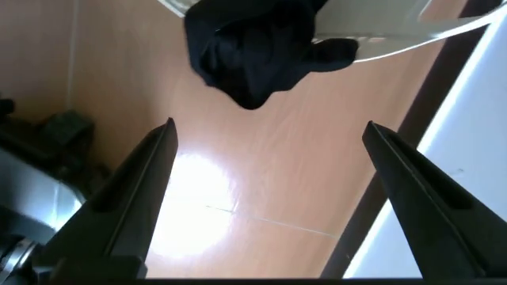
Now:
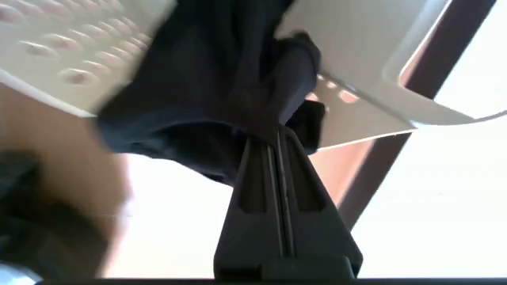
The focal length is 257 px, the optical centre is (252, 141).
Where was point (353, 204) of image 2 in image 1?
[373, 197]
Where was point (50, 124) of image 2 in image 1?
[104, 91]
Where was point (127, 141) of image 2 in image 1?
[209, 38]
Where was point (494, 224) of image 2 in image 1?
out of view
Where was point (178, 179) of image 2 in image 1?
[208, 155]
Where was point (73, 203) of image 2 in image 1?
[108, 170]
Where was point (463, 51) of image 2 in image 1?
[478, 44]
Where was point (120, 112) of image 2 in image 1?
[208, 14]
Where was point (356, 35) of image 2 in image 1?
out of view
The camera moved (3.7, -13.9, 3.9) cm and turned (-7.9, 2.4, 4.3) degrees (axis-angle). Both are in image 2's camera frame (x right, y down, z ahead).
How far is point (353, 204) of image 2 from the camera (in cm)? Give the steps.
Same point in image 1: (373, 197)
Lens distortion: small
Corrected for the turn = (373, 197) rotated by (7.9, -2.4, -4.3) degrees = (361, 152)
Parallax in y = 152 - 204 = -52 px
Pixels from centre = 152 - 141 = 11 px
Depth = (focal length * move down - pixels from centre * move ahead) / parallax = (257 * (-13.9) - 11 * 3.9) / (-52) = (-3572.3 - 42.9) / (-52) = -3615.2 / (-52) = 69.5 cm
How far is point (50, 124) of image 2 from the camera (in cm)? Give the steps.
Same point in image 1: (104, 91)
Lens distortion: small
Corrected for the turn = (104, 91) rotated by (7.9, -2.4, -4.3) degrees = (79, 64)
Parallax in y = 64 - 124 = -60 px
Pixels from centre = 64 - 141 = -77 px
Depth = (focal length * move down - pixels from centre * move ahead) / parallax = (257 * (-13.9) - (-77) * 3.9) / (-60) = (-3572.3 - (-300.3)) / (-60) = -3272 / (-60) = 54.5 cm
